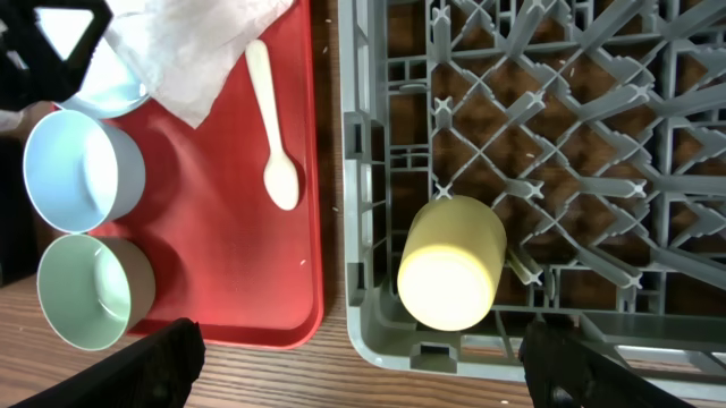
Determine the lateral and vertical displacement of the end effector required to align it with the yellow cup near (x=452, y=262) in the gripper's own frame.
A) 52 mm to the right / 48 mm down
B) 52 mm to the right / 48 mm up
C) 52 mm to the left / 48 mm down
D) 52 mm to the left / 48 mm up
A
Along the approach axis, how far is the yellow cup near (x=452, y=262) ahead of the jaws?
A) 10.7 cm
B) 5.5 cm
A
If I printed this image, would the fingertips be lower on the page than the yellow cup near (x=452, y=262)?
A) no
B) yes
B
